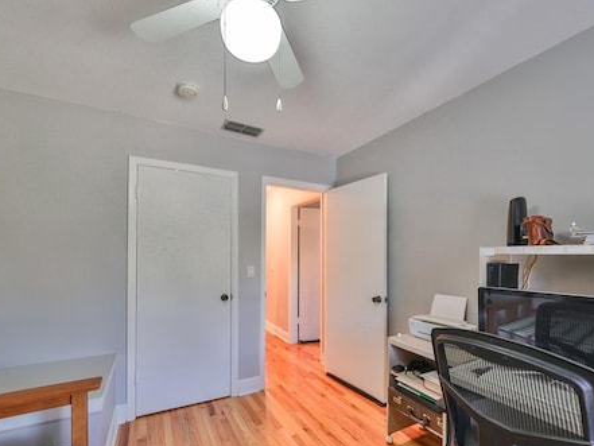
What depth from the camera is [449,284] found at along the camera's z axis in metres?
2.12

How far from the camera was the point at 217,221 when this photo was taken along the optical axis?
261 cm

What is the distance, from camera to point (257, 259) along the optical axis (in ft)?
9.03

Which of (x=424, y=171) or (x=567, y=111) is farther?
(x=424, y=171)

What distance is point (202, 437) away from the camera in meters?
1.92

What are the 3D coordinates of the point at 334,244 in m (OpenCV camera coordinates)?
(0.36, 0.23, 3.01)

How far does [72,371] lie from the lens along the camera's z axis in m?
1.77

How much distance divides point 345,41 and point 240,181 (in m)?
1.48

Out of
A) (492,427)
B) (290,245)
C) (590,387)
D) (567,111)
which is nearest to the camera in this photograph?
(590,387)

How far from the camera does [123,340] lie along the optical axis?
215cm

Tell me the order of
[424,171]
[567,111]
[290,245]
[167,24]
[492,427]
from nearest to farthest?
[492,427], [167,24], [567,111], [424,171], [290,245]

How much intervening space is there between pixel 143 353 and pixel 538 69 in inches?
124

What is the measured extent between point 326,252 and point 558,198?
6.11 ft

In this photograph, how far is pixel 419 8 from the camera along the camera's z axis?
141cm

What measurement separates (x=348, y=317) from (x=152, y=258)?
1.79 metres

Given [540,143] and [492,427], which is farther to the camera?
[540,143]

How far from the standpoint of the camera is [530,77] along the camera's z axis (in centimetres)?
180

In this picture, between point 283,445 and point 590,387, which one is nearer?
point 590,387

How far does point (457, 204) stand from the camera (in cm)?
214

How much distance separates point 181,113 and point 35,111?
938mm

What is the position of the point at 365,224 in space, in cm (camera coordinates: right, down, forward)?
(60, 3, 270)

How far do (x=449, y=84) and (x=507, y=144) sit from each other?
52cm

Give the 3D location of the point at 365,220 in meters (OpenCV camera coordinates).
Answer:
(0.60, -0.01, 2.70)
